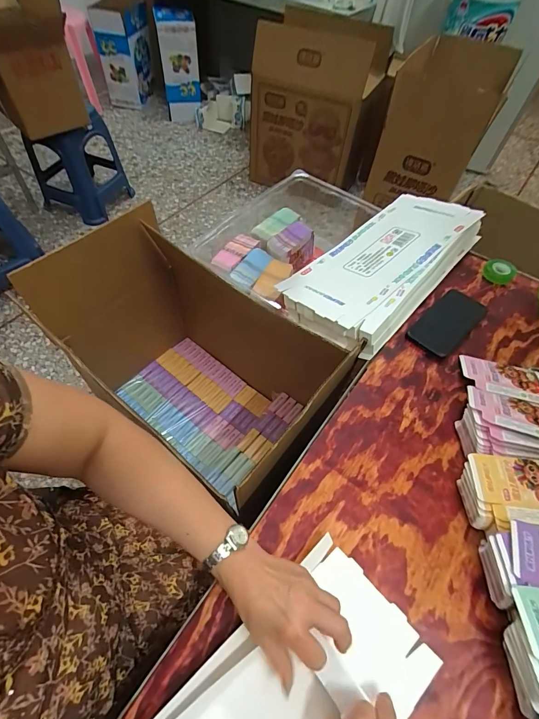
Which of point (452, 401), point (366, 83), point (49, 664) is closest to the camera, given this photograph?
point (49, 664)

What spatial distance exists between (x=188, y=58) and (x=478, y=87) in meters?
1.63

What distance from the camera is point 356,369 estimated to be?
59.5cm

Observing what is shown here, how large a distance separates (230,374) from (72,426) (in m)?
0.78

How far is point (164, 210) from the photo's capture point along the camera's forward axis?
1.86 metres

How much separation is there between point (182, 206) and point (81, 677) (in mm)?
2002

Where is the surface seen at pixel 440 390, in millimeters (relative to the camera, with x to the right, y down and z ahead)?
(276, 55, 571)

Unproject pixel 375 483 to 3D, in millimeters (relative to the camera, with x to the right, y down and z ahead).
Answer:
(147, 175, 475)

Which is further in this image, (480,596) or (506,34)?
(506,34)

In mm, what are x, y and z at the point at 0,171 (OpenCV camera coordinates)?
(-1380, -948, 1794)

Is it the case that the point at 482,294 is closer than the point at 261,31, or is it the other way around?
the point at 482,294

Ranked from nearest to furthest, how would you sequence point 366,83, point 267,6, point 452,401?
point 452,401, point 366,83, point 267,6

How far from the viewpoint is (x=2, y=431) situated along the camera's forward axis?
0.23 m

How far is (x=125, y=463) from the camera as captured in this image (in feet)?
1.03

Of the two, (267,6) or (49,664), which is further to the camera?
(267,6)

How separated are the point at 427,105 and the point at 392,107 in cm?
11.8

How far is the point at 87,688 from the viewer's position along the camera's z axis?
11.81 inches

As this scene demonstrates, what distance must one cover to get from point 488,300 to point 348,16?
155.0 centimetres

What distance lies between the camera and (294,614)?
0.984 feet

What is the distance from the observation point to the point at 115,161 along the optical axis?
6.224ft

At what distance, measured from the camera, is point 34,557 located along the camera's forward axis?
0.684 ft

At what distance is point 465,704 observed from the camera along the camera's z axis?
0.35 metres

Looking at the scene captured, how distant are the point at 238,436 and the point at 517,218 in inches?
39.13
